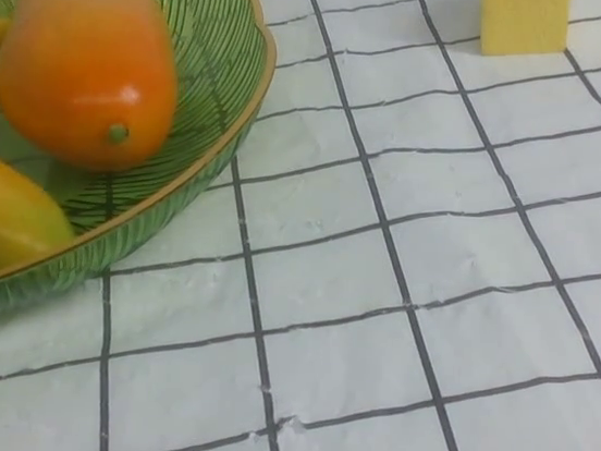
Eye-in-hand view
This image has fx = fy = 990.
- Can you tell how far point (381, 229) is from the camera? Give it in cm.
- ~35.2 cm
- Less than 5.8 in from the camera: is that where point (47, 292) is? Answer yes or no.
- no
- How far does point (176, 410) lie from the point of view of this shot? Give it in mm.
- ~296 mm
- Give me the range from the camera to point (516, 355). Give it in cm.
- ~29.9 cm
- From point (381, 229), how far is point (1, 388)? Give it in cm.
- ~13.9 cm
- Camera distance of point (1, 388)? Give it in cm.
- ~31.1 cm
